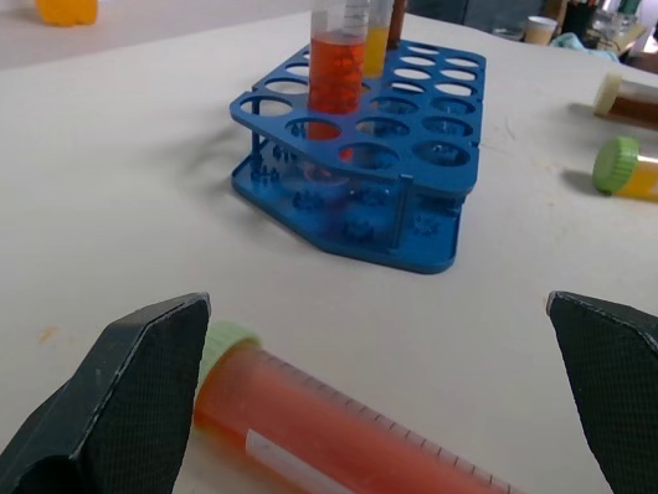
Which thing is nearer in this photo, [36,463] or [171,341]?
[36,463]

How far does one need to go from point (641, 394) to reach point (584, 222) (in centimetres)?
24.5

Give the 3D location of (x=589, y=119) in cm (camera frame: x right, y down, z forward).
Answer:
(23.2, -11.4, 43.7)

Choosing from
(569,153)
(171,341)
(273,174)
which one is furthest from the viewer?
(569,153)

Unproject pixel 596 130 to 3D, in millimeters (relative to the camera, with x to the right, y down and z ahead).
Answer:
(227, -99, 416)

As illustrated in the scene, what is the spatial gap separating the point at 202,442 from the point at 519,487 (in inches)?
3.91

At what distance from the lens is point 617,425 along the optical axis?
0.248ft

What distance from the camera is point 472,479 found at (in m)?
0.128

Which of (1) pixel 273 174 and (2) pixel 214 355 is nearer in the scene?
(2) pixel 214 355

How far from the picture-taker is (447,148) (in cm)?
24.8

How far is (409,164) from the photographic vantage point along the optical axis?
0.224 meters

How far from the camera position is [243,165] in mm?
301

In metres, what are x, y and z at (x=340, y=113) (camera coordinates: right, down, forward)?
(0.006, -0.071, 0.266)

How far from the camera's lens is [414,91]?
0.316 meters

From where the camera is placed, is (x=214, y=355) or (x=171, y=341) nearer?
(x=171, y=341)

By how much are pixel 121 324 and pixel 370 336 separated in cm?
13.5

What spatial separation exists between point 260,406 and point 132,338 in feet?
0.261

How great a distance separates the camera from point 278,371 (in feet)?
0.499

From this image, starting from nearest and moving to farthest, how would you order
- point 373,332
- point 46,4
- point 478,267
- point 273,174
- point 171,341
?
point 171,341, point 373,332, point 478,267, point 273,174, point 46,4

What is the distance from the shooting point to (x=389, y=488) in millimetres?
125

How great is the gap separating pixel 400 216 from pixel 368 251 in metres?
0.025

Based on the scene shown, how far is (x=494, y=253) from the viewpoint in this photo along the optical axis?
0.832 feet

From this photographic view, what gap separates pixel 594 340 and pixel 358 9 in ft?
0.673
